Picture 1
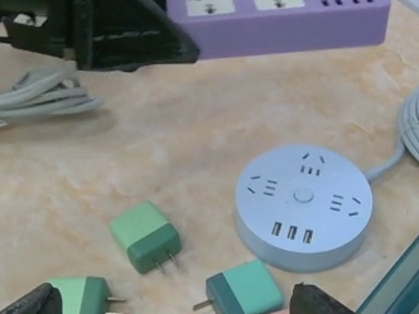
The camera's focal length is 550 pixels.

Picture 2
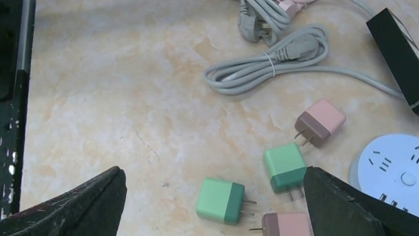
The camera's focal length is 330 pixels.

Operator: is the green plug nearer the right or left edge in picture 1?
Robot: left
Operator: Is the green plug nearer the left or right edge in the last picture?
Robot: right
